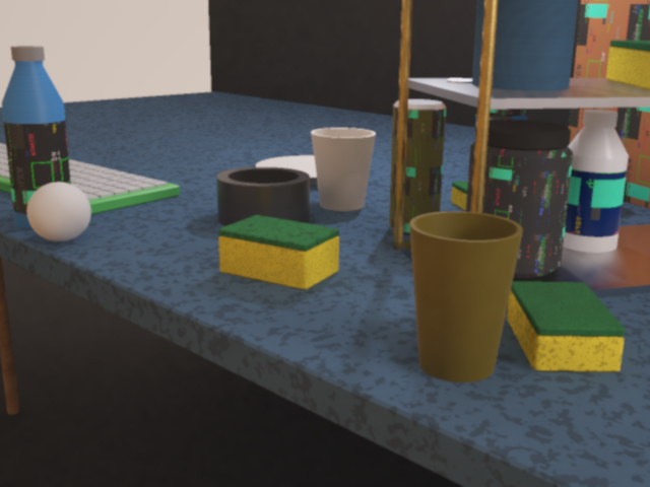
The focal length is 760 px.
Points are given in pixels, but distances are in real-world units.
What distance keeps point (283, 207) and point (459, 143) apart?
0.630 meters

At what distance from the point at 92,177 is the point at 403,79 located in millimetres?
448

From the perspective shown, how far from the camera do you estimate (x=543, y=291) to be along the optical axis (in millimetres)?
536

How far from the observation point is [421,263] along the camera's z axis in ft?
1.494

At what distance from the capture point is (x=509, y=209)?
2.018 feet

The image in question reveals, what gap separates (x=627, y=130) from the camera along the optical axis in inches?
36.02

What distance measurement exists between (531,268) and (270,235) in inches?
8.64

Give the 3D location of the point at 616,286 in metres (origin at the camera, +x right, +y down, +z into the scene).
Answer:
(0.241, 0.036, 0.617)

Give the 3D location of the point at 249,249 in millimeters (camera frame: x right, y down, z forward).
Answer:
(-63, 5, 640)

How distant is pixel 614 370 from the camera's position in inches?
18.93

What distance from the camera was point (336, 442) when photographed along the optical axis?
1773 millimetres

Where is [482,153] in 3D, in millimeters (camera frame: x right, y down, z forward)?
(114, -65, 543)

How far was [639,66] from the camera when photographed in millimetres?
641

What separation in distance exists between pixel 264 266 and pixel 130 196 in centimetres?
30.3

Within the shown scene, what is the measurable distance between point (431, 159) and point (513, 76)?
0.167m

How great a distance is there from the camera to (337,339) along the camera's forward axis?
1.744 ft

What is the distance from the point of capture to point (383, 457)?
1716 mm
